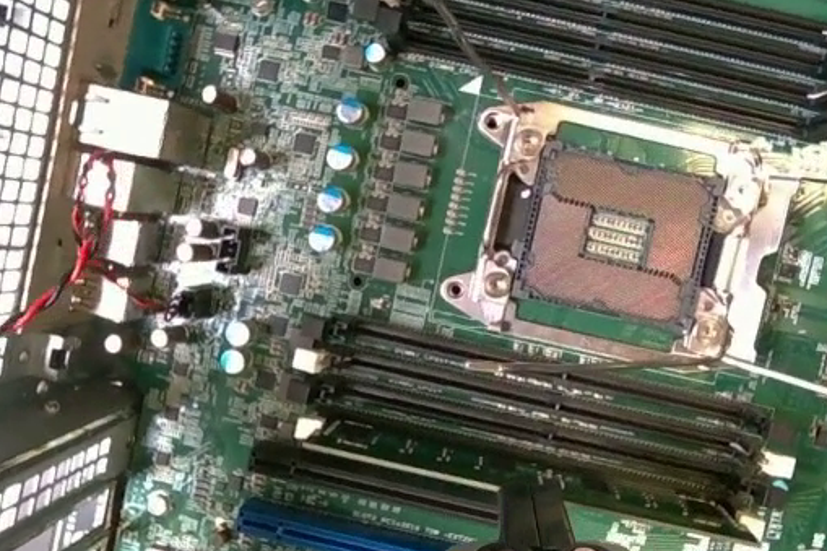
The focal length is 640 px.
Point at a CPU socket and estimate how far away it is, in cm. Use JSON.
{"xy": [598, 231], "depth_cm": 20.9}
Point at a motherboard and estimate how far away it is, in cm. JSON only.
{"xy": [634, 283], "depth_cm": 20.8}
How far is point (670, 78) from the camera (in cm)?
20.6
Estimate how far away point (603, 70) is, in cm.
20.4
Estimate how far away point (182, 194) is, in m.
0.212
